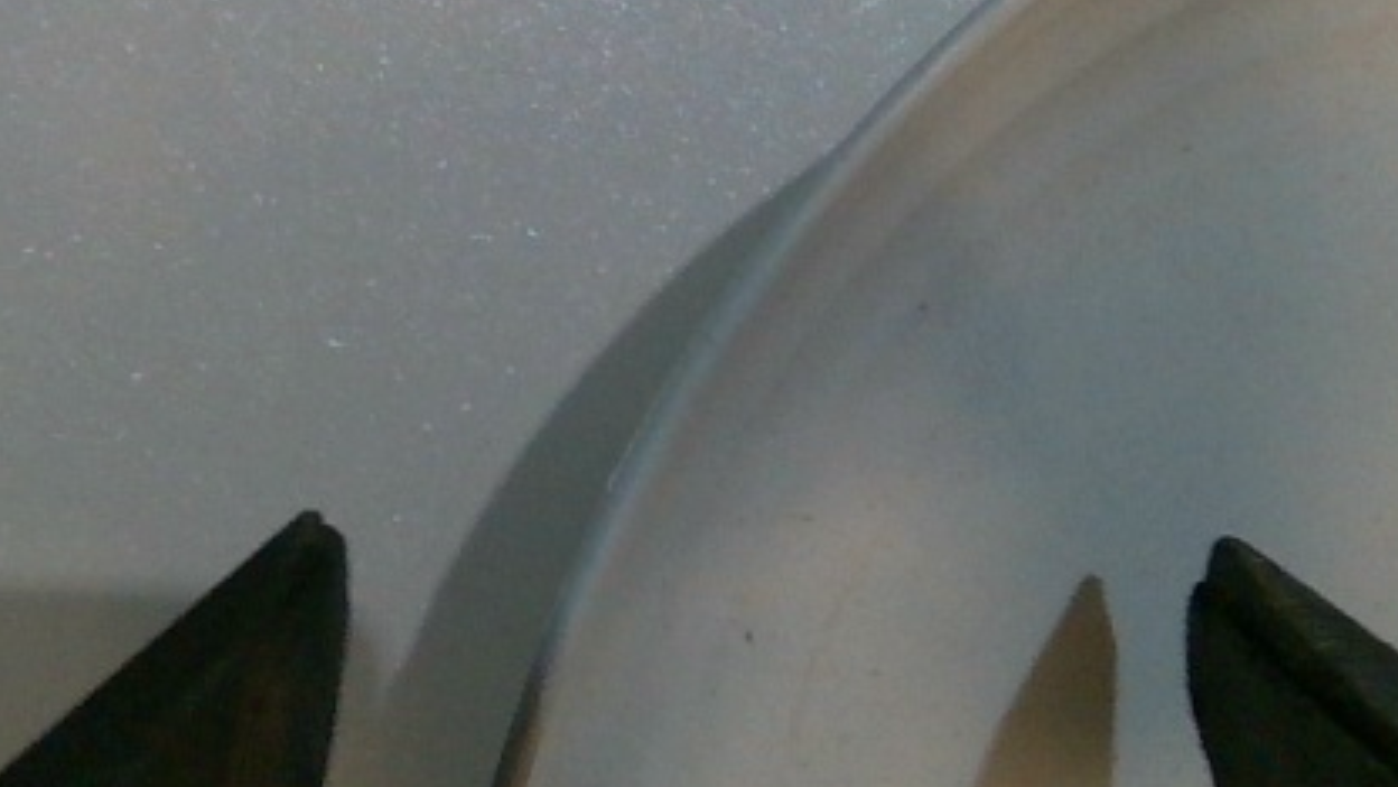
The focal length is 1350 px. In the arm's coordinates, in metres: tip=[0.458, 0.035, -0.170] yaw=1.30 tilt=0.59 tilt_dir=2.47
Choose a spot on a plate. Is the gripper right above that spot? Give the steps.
Plate: pixel (1308, 213)
Going straight down, the gripper lands at: (743, 576)
Gap right in the image ≈ 0.049 m
Gap up in the image ≈ 0.030 m
Image right, in the arm's axes = (cos(yaw), sin(yaw)) = (cos(1.30), sin(1.30)) = (0.267, 0.964)
Image up, in the arm's axes = (-sin(yaw), cos(yaw)) = (-0.964, 0.267)
Move = gap right × image right + gap up × image up = 0.049 × (0.267, 0.964) + 0.030 × (-0.964, 0.267) = (-0.016, 0.055) m
Goal = tip + move = (0.458, 0.035) + (-0.016, 0.055) = (0.442, 0.090) m
Length of the move = √((-0.016)² + 0.055²) = 0.057 m
Lined up (within 0.02 m)? 0.057 ≥ 0.02, so no
